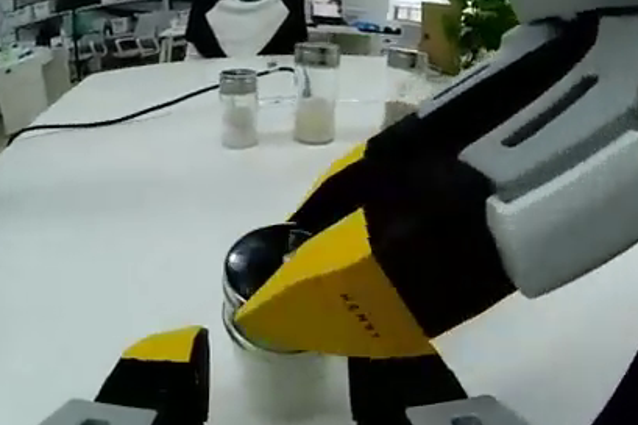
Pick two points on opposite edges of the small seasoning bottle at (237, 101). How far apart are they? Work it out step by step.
True size ≈ 9.3 cm
Edge pixels: (237, 69), (237, 147)
Size in the image = 147 - 69 = 78 px
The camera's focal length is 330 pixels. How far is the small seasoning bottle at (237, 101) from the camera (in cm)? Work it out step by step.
Distance = focal length * true size / size in the image = 330 * 9.3 / 78 = 39.3 cm
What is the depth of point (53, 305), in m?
0.174
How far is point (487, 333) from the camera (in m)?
0.163
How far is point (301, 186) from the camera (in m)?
0.319
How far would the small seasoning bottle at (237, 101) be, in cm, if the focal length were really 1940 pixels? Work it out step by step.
Distance = focal length * true size / size in the image = 1940 * 9.3 / 78 = 231.3 cm
